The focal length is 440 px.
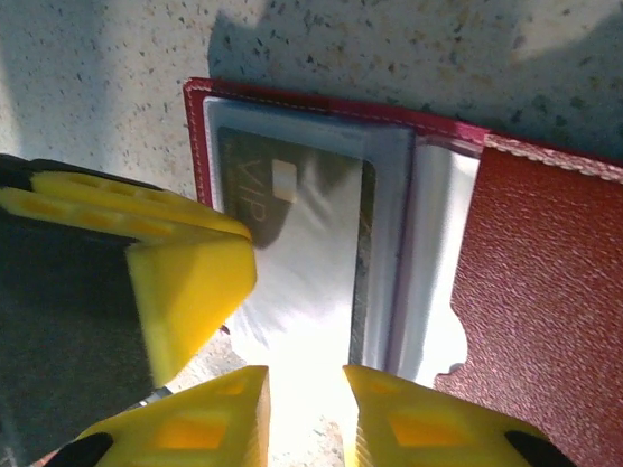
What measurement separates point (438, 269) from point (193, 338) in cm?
6.1

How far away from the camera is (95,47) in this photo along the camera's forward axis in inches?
7.25

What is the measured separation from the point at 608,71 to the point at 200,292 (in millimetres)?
92

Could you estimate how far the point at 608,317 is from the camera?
0.086 m

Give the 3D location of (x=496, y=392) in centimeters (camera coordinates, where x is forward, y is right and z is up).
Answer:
(11.0, 4.6, -3.9)

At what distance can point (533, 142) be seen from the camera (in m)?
0.084

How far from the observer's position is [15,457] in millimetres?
93

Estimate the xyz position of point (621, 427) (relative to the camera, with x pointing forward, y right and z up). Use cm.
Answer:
(9.1, 6.3, -3.9)

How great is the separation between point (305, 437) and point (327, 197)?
12.2 centimetres

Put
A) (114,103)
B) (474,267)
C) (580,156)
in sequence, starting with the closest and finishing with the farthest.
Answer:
(580,156) < (474,267) < (114,103)

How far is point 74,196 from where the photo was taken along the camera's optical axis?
11.4cm

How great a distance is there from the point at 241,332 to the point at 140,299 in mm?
85

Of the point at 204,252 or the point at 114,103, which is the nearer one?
the point at 204,252

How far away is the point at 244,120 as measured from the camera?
0.403 ft

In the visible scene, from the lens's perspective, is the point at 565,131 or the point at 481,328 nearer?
the point at 565,131

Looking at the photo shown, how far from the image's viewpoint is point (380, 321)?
0.389 feet

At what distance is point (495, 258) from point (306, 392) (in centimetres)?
9.9

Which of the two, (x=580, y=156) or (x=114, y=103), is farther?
(x=114, y=103)

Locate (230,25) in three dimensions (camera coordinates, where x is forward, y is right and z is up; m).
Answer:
(0.127, -0.024, 0.062)

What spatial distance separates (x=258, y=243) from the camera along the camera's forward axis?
13.9 centimetres

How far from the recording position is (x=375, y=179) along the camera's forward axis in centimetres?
10.2

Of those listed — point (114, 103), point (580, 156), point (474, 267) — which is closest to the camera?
point (580, 156)

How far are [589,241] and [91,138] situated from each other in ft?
0.726
